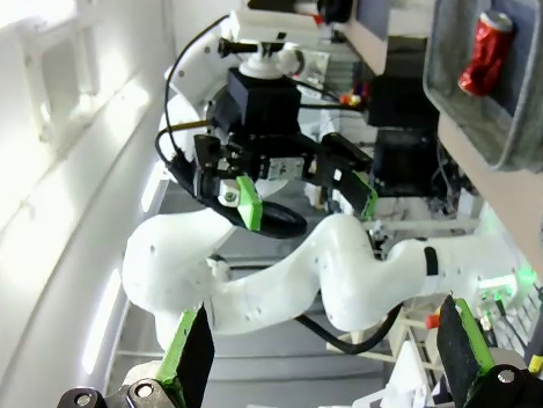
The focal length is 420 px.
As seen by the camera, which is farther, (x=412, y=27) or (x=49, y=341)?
(x=412, y=27)

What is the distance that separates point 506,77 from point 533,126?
0.568 feet

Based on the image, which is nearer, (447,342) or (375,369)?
(447,342)

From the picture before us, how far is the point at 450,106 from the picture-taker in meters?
0.616

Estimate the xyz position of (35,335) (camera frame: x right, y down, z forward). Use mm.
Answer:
(-1387, 765, 2155)

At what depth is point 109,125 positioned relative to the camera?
11.384ft

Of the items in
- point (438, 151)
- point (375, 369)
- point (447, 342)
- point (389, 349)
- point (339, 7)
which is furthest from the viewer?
point (375, 369)

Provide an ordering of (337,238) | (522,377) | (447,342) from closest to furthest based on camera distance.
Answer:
(522,377) < (447,342) < (337,238)

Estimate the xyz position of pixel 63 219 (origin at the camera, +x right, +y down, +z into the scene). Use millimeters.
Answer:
(-1375, 103, 2590)

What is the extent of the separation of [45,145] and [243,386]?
223.1 centimetres

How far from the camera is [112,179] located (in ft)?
11.765

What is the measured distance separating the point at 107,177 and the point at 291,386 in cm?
226.4

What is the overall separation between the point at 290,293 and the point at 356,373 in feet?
9.125

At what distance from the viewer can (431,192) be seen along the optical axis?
2805 mm

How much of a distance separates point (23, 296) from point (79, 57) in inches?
68.00

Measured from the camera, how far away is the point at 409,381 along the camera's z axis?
3.379 feet

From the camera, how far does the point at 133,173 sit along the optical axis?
4.151 metres

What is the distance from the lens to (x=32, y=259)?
219.9 cm

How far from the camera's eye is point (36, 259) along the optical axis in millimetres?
2240

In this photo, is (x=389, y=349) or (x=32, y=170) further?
(x=389, y=349)

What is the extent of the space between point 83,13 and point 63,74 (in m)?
0.620

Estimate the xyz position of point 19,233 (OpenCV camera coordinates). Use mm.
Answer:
(-1391, 163, 2067)

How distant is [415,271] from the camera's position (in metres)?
0.746
